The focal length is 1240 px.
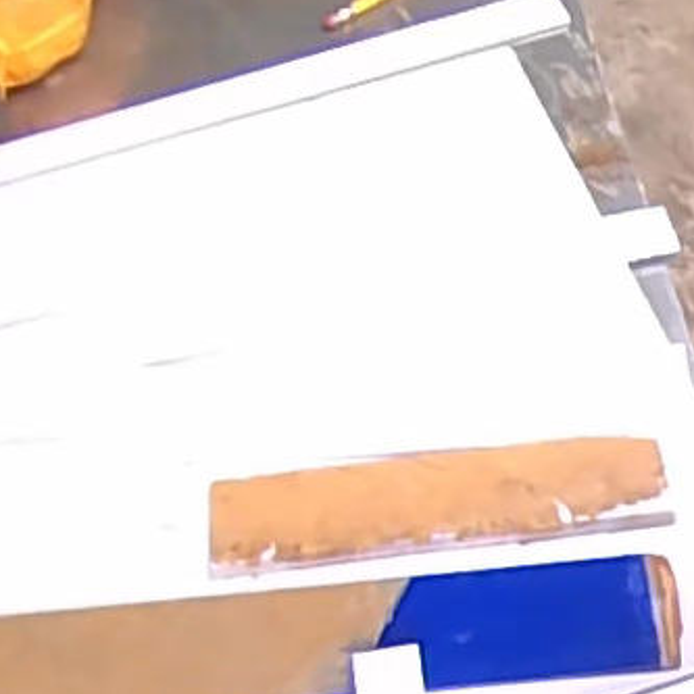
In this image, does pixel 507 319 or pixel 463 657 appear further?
pixel 507 319

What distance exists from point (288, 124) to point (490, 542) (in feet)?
0.91

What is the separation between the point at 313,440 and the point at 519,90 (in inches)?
9.69

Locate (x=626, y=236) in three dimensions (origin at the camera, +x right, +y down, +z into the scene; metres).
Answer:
(0.138, -0.055, 0.612)

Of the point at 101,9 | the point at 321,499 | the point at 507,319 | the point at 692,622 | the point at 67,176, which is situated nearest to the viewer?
the point at 692,622

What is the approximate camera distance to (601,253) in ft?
2.00

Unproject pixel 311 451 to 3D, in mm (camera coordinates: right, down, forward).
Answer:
(-16, 47, 560)

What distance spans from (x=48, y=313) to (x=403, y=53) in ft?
0.81

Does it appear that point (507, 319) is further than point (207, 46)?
No

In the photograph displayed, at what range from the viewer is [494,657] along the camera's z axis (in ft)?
1.61

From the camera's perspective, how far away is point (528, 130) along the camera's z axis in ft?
2.21

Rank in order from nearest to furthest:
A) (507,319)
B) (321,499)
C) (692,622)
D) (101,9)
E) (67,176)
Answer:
(692,622)
(321,499)
(507,319)
(67,176)
(101,9)

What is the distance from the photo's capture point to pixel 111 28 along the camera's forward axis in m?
0.76

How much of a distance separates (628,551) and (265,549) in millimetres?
155

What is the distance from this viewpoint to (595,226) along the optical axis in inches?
24.34

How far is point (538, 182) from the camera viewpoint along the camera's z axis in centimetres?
65.5

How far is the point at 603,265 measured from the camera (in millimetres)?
609

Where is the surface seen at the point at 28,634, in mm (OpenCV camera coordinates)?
(-133, 120, 520)

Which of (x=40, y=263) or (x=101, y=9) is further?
(x=101, y=9)

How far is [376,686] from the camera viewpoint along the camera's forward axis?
48.6 centimetres

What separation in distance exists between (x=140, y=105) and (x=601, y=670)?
40.2 cm

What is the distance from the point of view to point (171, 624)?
51.6 cm

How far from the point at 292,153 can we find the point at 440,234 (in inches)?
3.74
